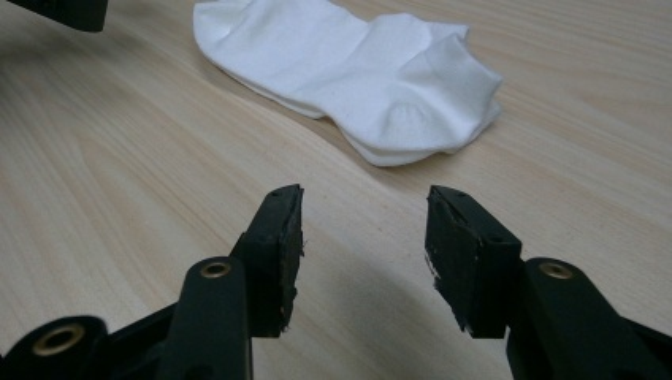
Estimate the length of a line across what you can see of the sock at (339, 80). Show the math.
True span ≈ 15.6 cm
Edge pixels: (209, 57), (497, 108)
Span in pixels = √((497 − 209)² + (108 − 57)²) = 292 px
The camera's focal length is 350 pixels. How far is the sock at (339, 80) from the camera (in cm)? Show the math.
Depth = focal length × true span / span in pixels = 350 × 15.6 / 292 = 18.7 cm
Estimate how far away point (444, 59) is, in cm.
16.0
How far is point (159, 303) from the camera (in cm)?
13.0
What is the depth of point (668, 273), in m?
0.122
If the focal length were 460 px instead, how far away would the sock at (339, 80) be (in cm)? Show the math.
Depth = focal length × true span / span in pixels = 460 × 15.6 / 292 = 24.6 cm
